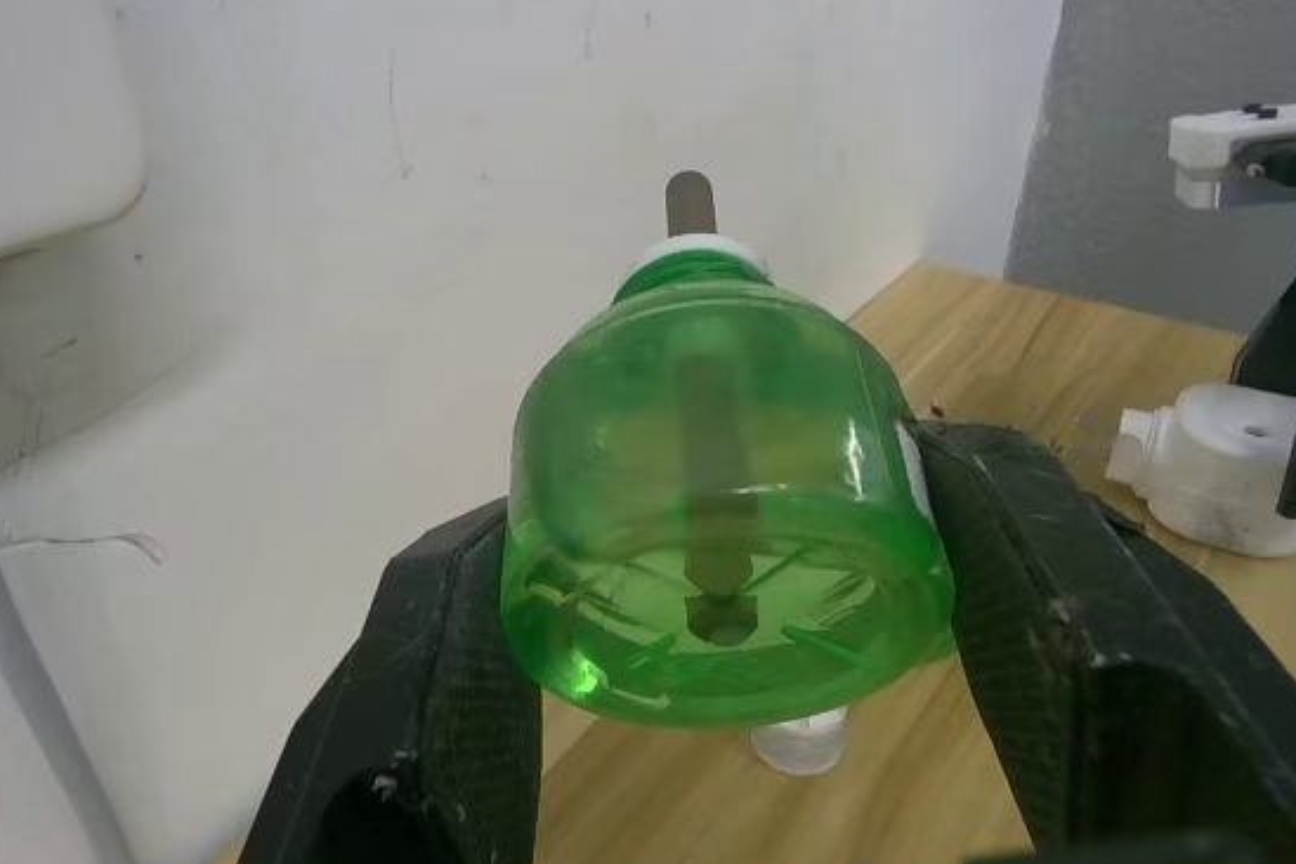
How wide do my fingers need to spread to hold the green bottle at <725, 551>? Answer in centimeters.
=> Roughly 4.0 centimeters.
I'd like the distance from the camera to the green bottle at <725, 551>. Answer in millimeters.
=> I'd estimate 81 millimeters.
